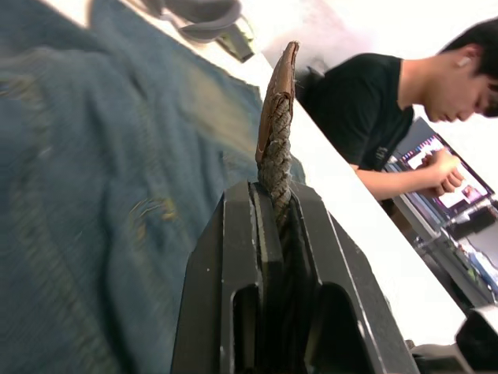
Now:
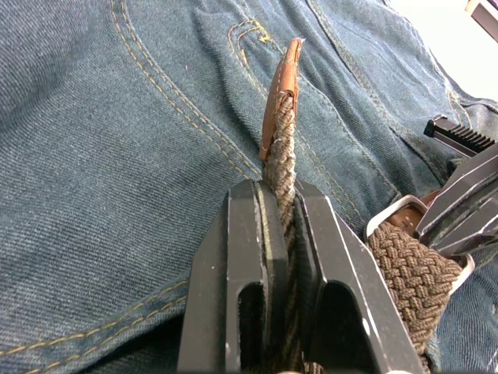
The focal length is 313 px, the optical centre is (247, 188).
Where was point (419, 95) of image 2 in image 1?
hidden
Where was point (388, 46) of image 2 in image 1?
hidden
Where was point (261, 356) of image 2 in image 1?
on the gripper
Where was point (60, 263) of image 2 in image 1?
out of view
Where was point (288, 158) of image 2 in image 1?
moved
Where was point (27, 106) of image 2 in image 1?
out of view
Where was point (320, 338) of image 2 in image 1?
on the gripper
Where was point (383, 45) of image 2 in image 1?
hidden
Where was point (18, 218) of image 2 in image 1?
out of view
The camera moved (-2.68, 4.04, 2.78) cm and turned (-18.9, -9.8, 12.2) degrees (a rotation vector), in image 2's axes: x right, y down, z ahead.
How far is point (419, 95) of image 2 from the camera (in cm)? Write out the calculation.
Match in image 1: hidden, so can't triangulate
Depth ~ 28.2 cm
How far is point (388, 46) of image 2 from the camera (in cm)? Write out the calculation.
Match in image 1: hidden, so can't triangulate
Depth ~ 31.3 cm
